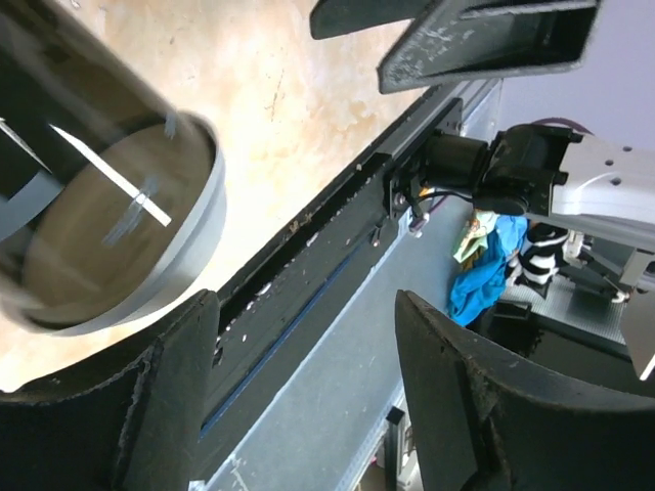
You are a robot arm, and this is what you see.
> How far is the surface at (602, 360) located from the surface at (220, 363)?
Just about 460.0 centimeters.
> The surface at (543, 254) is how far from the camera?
Close to 91.8 centimeters.
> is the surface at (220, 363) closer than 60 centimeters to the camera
yep
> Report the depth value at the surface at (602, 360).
Roughly 404.1 centimeters.
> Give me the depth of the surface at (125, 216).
About 11.2 centimeters.
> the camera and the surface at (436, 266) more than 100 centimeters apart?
nope
